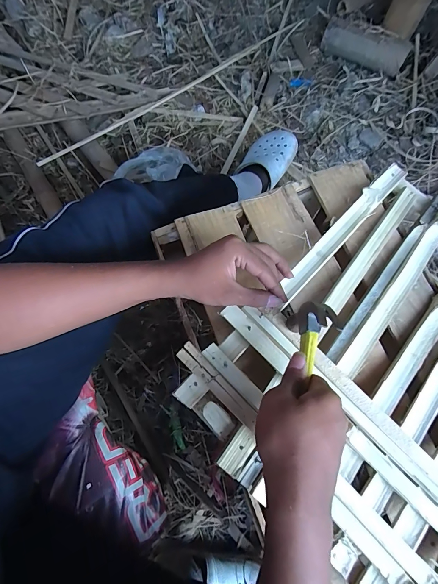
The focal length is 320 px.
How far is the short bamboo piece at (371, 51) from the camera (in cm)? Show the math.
Opposite edges: (324, 33), (404, 60)
True size ≈ 26.7 cm
Size in pixels = √((404 - 324)² + (60 - 33)²) = 84 px
Distance = focal length · true size / size in pixels = 320 · 26.7 / 84 = 101.7 cm
